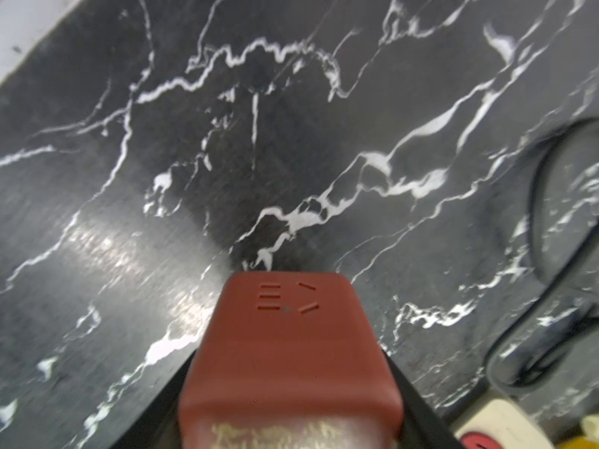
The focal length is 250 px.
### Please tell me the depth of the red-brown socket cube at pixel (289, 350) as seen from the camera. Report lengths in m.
0.066 m

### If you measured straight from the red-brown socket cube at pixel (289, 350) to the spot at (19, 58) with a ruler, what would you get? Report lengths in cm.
11.5 cm

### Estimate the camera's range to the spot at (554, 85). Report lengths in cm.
13.2 cm

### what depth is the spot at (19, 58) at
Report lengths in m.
0.073 m

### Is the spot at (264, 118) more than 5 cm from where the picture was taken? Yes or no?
Yes

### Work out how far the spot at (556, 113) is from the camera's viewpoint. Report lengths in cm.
14.0 cm

